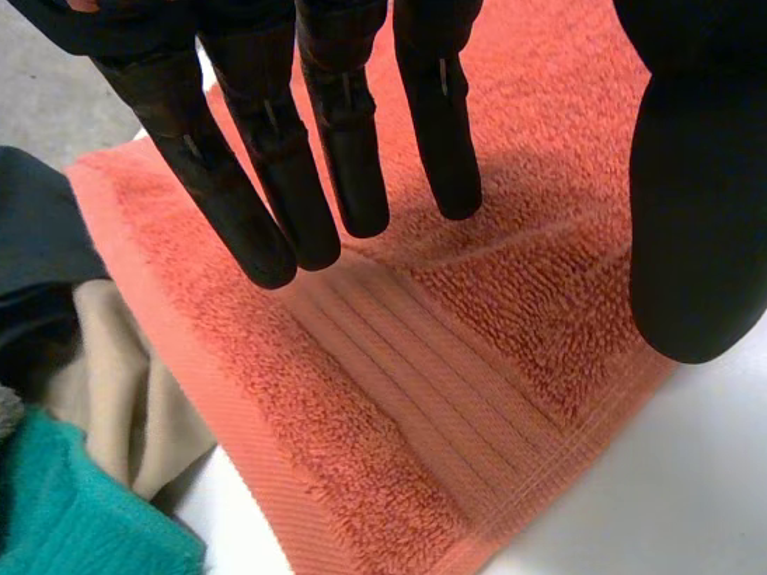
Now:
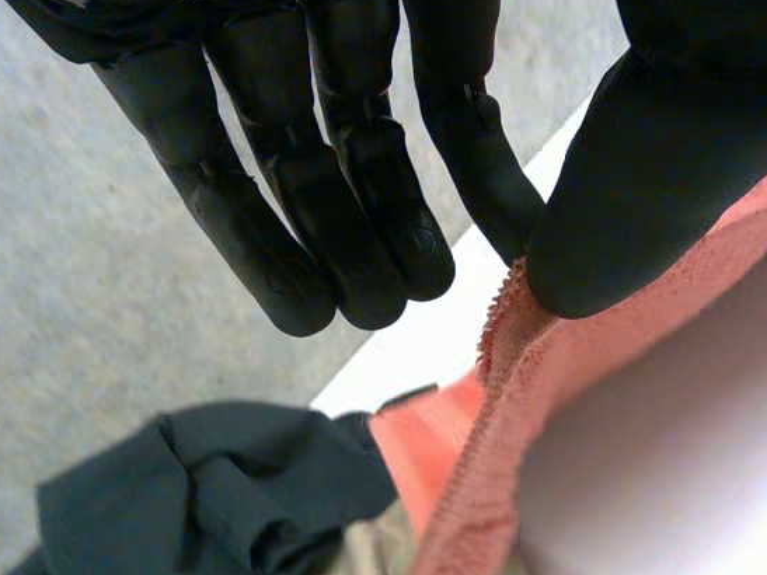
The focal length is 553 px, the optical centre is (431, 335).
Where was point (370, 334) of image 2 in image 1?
hidden
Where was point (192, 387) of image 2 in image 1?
out of view
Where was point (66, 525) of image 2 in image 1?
out of view
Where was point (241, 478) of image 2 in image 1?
out of view
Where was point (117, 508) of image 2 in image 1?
out of view
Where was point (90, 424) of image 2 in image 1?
out of view
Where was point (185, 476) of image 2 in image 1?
out of view
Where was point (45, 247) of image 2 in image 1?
out of view
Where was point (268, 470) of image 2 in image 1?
out of view
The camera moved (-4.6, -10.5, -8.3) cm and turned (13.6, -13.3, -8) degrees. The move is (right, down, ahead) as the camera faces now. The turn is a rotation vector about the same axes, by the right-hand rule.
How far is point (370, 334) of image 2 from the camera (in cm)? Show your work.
Same point in image 1: hidden, so can't triangulate
Estimated depth ≈ 71.4 cm
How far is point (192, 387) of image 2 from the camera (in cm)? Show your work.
Same point in image 1: out of view, so can't triangulate
Estimated depth ≈ 60.9 cm
